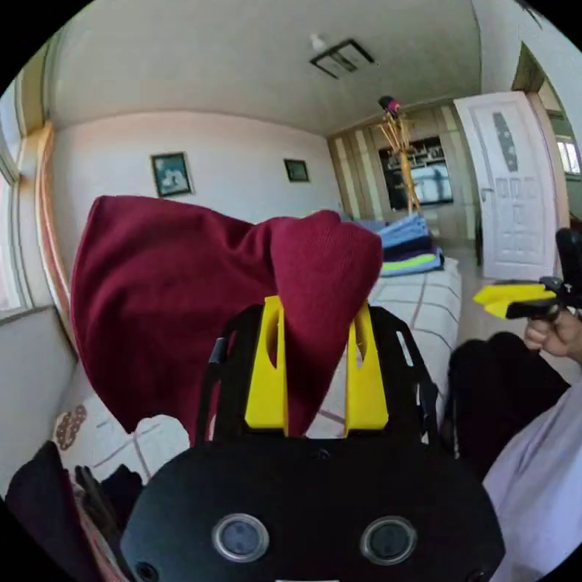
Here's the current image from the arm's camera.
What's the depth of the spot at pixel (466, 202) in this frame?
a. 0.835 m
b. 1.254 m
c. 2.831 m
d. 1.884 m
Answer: c.
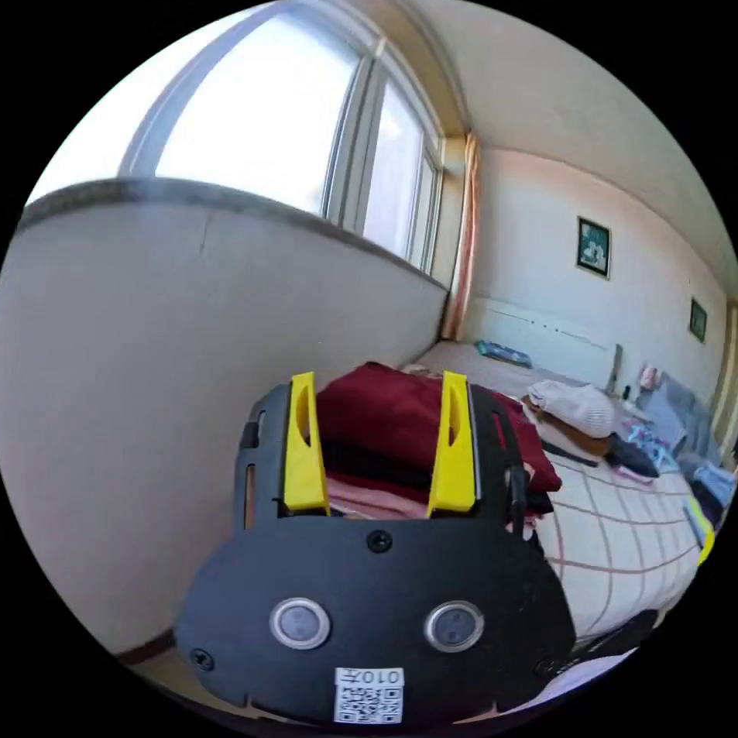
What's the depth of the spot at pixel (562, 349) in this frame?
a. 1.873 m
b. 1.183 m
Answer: a.
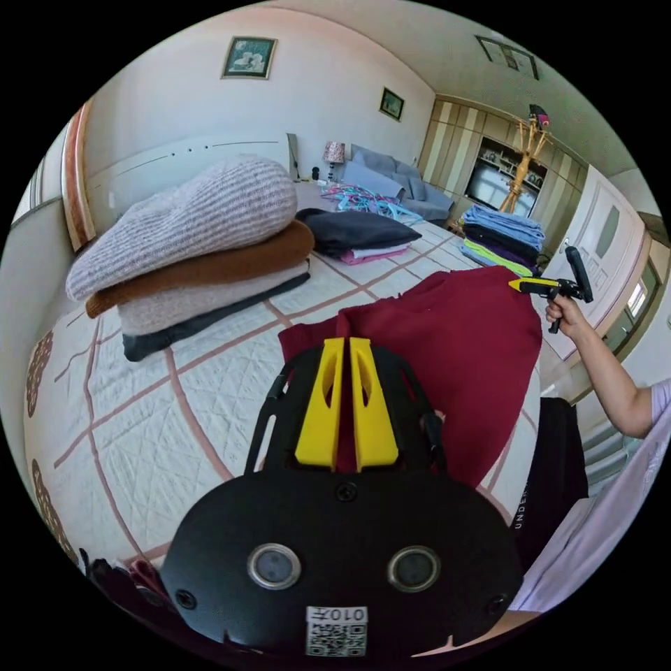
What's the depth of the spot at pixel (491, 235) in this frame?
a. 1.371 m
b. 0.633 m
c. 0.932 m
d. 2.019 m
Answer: b.
